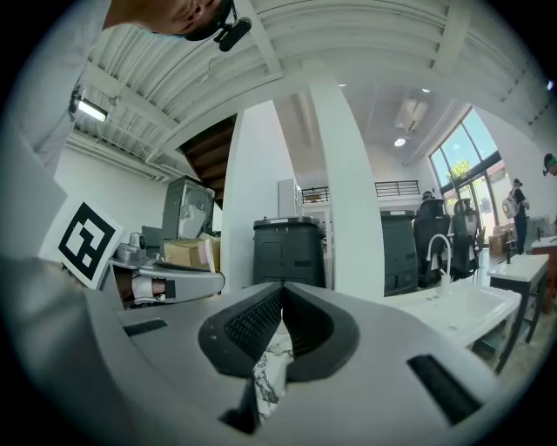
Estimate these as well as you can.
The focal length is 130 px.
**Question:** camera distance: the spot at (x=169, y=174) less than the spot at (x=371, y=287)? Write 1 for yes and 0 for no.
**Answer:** 0

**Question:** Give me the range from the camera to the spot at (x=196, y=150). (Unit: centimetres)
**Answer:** Approximately 191 cm

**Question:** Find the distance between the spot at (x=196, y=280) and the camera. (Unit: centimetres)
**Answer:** Approximately 12 cm

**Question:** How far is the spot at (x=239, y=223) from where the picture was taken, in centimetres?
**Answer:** Approximately 112 cm

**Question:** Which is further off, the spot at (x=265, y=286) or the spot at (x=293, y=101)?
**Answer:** The spot at (x=293, y=101)

